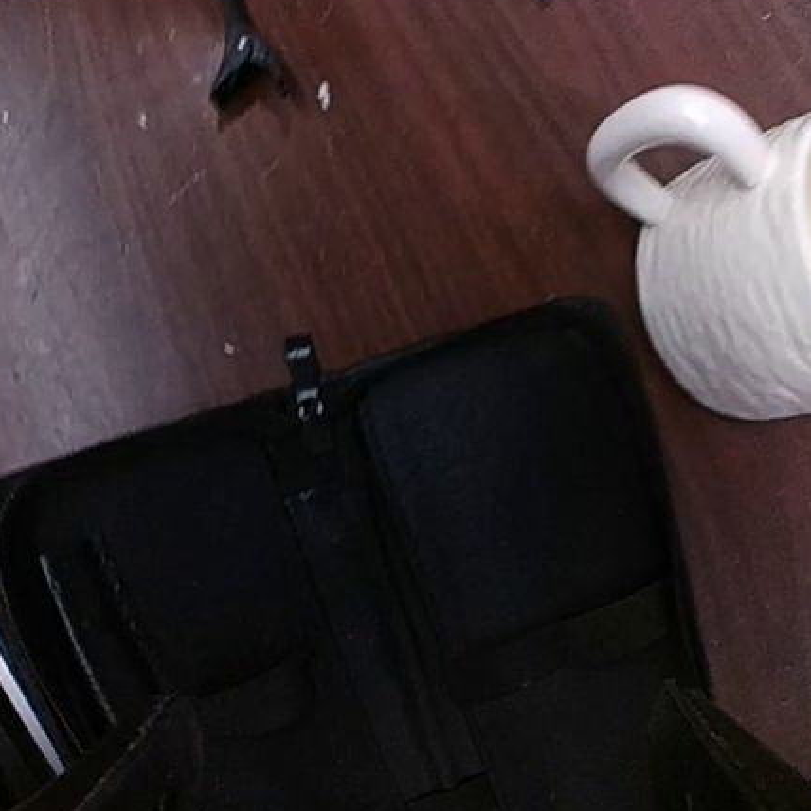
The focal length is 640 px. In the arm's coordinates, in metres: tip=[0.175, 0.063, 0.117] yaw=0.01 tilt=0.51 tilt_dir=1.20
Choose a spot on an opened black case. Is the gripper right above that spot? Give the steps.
Opened black case: pixel (368, 565)
Spot straight below the gripper: (358, 591)
Error right in the picture ~ 0.003 m
Error up in the picture ~ 0.008 m
Picture right, in the arm's axes = (cos(yaw), sin(yaw)) = (cos(0.01), sin(0.01)) = (1.000, 0.010)
Picture up, in the arm's axes = (-sin(yaw), cos(yaw)) = (-0.010, 1.000)
Move = error right * picture right + error up * picture up = 0.003 * (1.000, 0.010) + 0.008 * (-0.010, 1.000) = (0.003, 0.008) m
Target = tip + move = (0.175, 0.063) + (0.003, 0.008) = (0.178, 0.071) m
Distance to move = sqrt(0.003**2 + 0.008**2) = 0.009 m
Lined up (within 0.02 m)? 0.009 < 0.02, so yes
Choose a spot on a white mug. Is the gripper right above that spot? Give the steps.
White mug: pixel (802, 254)
Spot straight below the gripper: (358, 591)
Error right in the picture ~ 0.109 m
Error up in the picture ~ 0.092 m
Picture right, in the arm's axes = (cos(yaw), sin(yaw)) = (cos(0.01), sin(0.01)) = (1.000, 0.010)
Picture up, in the arm's axes = (-sin(yaw), cos(yaw)) = (-0.010, 1.000)
Move = error right * picture right + error up * picture up = 0.109 * (1.000, 0.010) + 0.092 * (-0.010, 1.000) = (0.108, 0.093) m
Target = tip + move = (0.175, 0.063) + (0.108, 0.093) = (0.283, 0.156) m
Distance to move = sqrt(0.108**2 + 0.093**2) = 0.143 m
Lined up (within 0.02 m)? 0.143 >= 0.02, so no
